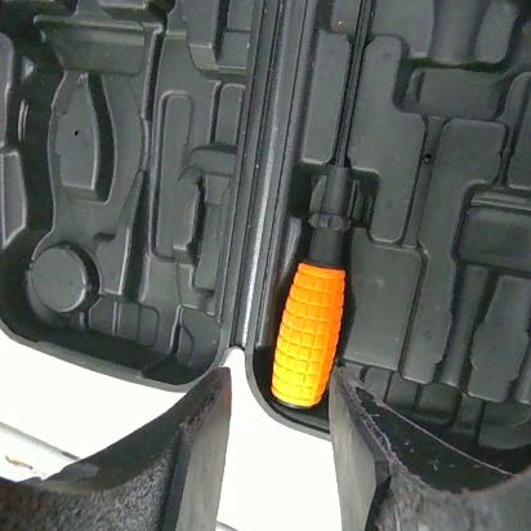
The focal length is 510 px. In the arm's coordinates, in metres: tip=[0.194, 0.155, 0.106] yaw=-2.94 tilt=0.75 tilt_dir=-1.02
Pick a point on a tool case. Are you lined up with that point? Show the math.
Tool case: at (157, 138)
Going straight down, the gripper lands at: (331, 331)
Error right in the image ≈ -0.093 m
Error up in the image ≈ 0.086 m
Image right, in the arm's axes = (cos(yaw), sin(yaw)) = (cos(-2.94), sin(-2.94)) = (-0.980, -0.200)
Image up, in the arm's axes = (-sin(yaw), cos(yaw)) = (0.200, -0.980)
Move = error right · image right + error up · image up = -0.093 · (-0.980, -0.200) + 0.086 · (0.200, -0.980) = (0.108, -0.066) m
Goal = tip + move = (0.194, 0.155) + (0.108, -0.066) = (0.302, 0.089) m
Distance to move = √(0.108² + (-0.066)²) = 0.127 m
Lined up (within 0.02 m)? 0.127 ≥ 0.02, so no
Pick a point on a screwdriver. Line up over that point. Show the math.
Screwdriver: at (312, 315)
Going straight down, the gripper lands at: (331, 331)
Error right in the image ≈ -0.008 m
Error up in the image ≈ 0.007 m
Image right, in the arm's axes = (cos(yaw), sin(yaw)) = (cos(-2.94), sin(-2.94)) = (-0.980, -0.200)
Image up, in the arm's axes = (-sin(yaw), cos(yaw)) = (0.200, -0.980)
Move = error right · image right + error up · image up = -0.008 · (-0.980, -0.200) + 0.007 · (0.200, -0.980) = (0.009, -0.005) m
Goal = tip + move = (0.194, 0.155) + (0.009, -0.005) = (0.203, 0.150) m
Distance to move = √(0.009² + (-0.005)²) = 0.010 m
Lined up before moving (within 0.02 m)? 0.010 < 0.02, so yes
